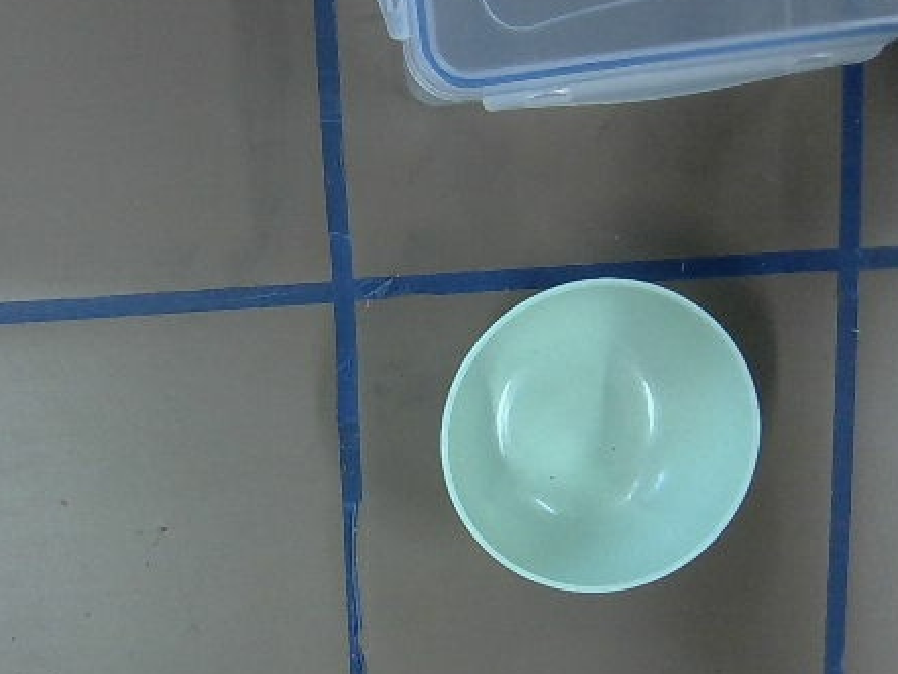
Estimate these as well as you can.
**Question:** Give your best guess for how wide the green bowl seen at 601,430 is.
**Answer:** about 0.132 metres

